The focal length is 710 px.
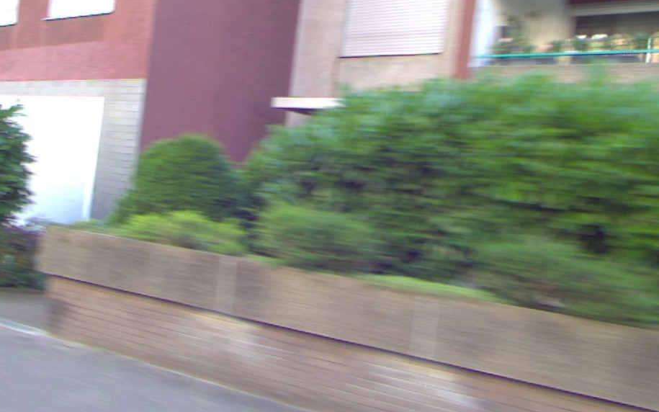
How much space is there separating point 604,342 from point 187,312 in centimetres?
290

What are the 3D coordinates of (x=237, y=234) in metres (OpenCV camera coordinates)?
(-0.74, 0.22, 5.60)

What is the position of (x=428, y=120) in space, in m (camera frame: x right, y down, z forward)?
(0.67, -0.57, 5.04)

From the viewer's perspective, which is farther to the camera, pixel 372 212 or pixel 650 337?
pixel 372 212

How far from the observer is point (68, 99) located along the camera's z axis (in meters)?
11.7

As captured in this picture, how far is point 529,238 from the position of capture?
4.78m

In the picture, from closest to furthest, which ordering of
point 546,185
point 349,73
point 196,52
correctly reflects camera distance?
point 546,185 → point 196,52 → point 349,73

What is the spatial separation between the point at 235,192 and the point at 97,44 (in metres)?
6.04

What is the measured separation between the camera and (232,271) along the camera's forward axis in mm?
5137

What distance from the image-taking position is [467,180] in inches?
189

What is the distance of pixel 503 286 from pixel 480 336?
13.4 inches

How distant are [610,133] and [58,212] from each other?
9.50 metres

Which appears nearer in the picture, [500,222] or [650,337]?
[650,337]

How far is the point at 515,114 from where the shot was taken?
15.7 feet

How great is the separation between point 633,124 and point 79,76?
9382 millimetres

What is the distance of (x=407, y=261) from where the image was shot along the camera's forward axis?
5217 millimetres

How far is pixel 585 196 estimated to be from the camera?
4455 millimetres

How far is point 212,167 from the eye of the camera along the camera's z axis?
6.35 metres

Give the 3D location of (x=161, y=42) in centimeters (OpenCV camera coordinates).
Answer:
(-257, -241, 1068)

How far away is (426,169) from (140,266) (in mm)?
2356

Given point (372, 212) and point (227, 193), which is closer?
point (372, 212)

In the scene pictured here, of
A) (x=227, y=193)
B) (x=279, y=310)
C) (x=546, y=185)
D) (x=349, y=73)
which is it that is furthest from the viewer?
(x=349, y=73)

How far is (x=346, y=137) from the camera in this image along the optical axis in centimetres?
530
